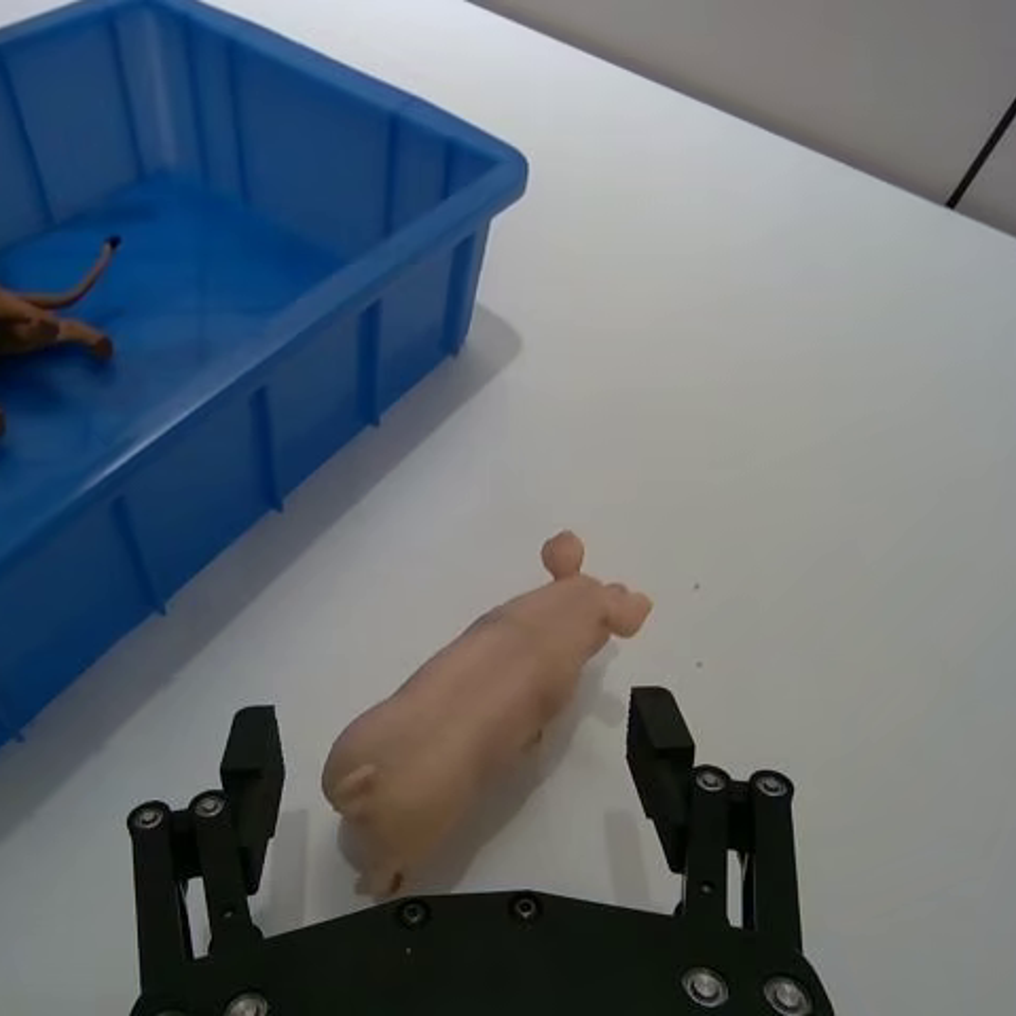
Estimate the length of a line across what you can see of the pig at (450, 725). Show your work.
Physical span: about 8.1 cm
Edges: (350, 839), (585, 574)
Apparent span = sqrt((585 - 350)^2 + (839 - 574)^2) = 354 px
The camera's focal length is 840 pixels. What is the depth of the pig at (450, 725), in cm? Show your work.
Depth = focal length * physical span / apparent span = 840 * 8.1 / 354 = 19.2 cm
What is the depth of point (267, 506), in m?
0.253
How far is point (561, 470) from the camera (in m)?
0.278
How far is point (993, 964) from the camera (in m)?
0.197
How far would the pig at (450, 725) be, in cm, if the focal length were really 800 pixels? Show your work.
Depth = focal length * physical span / apparent span = 800 * 8.1 / 354 = 18.3 cm
